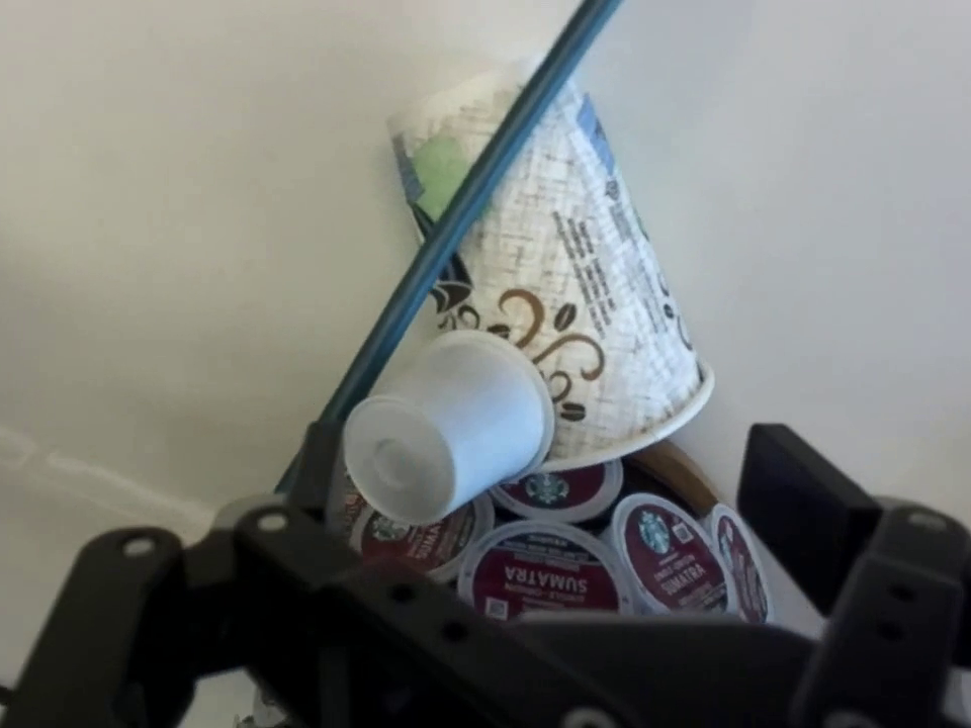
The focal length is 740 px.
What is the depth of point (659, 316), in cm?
22.3
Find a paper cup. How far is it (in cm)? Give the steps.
Location: (451, 433)
Edges: (413, 364), (482, 492)
Size in pixels = √((482 − 413)² + (492 − 364)²) = 145 px
Actual size ≈ 4.0 cm
Distance from the camera = focal length × actual size / size in pixels = 740 × 4.0 / 145 = 20.4 cm
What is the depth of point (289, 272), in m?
0.303
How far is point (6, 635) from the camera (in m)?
0.446
